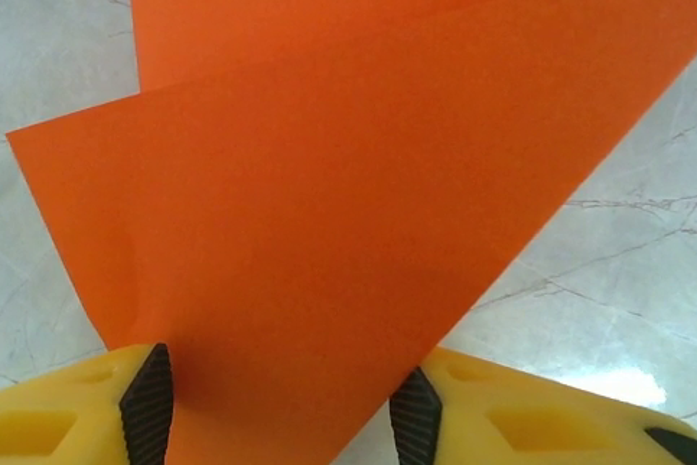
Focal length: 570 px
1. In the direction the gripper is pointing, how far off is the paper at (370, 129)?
approximately 14 mm
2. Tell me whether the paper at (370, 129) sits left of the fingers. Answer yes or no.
no
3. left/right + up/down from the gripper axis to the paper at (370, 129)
14 mm to the right, then 38 mm up
